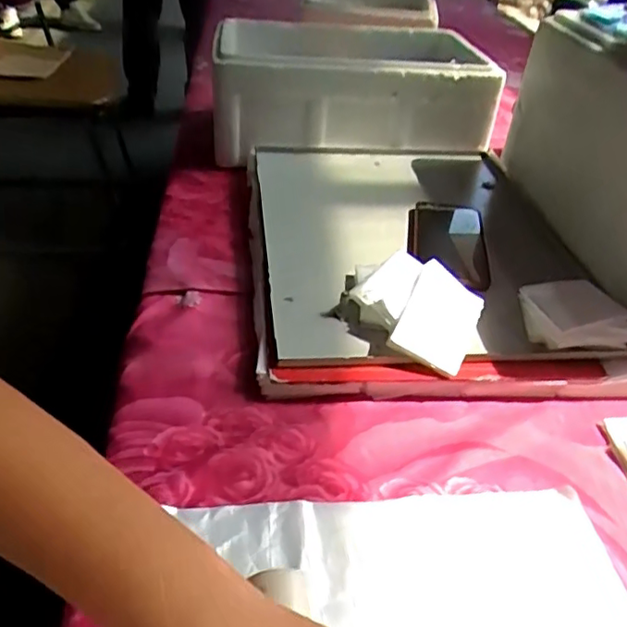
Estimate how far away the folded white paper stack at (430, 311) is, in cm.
54.9
